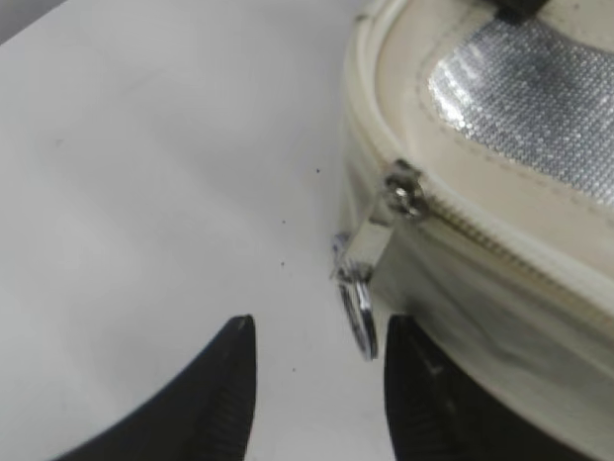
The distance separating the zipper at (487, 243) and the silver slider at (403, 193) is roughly 1.8cm.
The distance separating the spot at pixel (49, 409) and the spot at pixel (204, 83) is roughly 18.7cm.
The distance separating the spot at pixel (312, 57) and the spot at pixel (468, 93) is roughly 20.5cm.
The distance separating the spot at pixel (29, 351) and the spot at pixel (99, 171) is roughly 9.7cm.
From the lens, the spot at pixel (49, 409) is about 21.7cm away.
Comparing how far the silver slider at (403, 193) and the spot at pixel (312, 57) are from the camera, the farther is the spot at pixel (312, 57).
